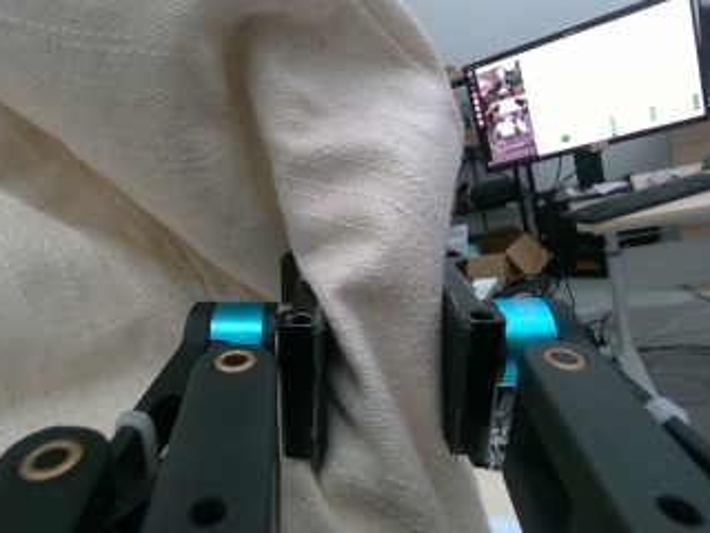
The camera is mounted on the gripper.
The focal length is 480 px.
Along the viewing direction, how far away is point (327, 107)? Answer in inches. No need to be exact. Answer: 4in.
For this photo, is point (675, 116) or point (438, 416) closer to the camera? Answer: Looks like point (438, 416).
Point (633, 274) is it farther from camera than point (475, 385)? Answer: Yes
